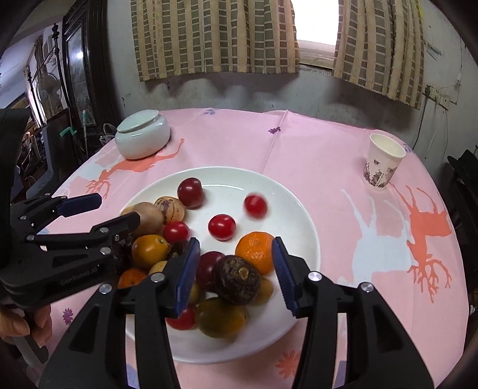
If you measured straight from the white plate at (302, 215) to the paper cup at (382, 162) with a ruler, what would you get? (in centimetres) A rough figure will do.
17 cm
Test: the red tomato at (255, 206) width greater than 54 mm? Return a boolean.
False
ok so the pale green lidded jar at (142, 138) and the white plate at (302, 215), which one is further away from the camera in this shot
The pale green lidded jar
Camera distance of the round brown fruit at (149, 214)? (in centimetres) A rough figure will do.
19 cm
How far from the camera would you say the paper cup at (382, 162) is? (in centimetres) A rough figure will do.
22 cm
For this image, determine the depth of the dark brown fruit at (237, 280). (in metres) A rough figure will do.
0.13 m
